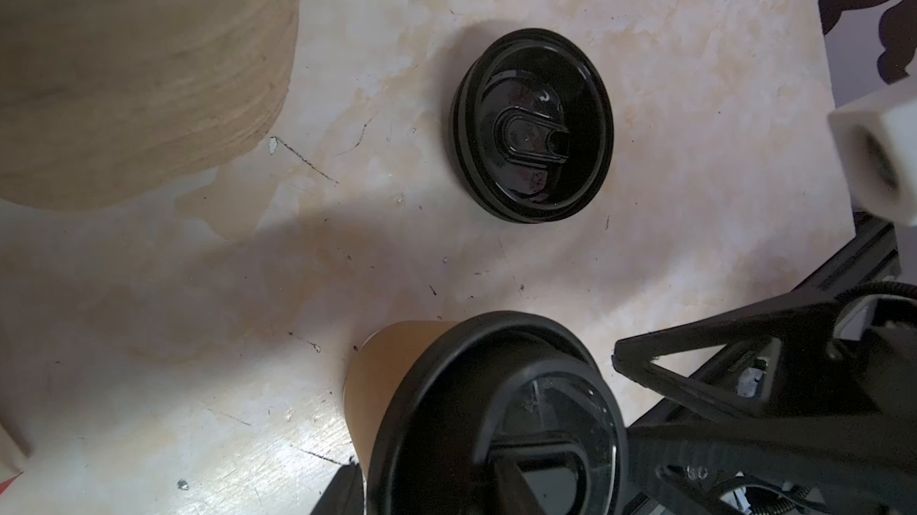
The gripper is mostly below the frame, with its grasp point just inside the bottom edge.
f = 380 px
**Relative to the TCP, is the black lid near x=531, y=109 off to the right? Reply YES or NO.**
YES

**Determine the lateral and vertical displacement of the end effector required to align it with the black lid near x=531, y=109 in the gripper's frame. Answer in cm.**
6.2 cm to the right and 7.0 cm up

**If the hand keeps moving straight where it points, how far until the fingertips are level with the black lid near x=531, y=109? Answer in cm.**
16.6 cm

